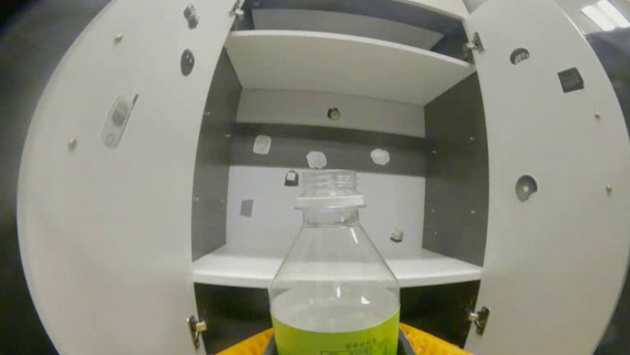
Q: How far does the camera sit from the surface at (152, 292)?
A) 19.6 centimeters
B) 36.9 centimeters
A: A
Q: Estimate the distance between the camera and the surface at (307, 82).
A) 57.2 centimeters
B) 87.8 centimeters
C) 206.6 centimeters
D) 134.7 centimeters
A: A
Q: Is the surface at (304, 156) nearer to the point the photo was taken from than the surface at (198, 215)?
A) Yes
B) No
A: B
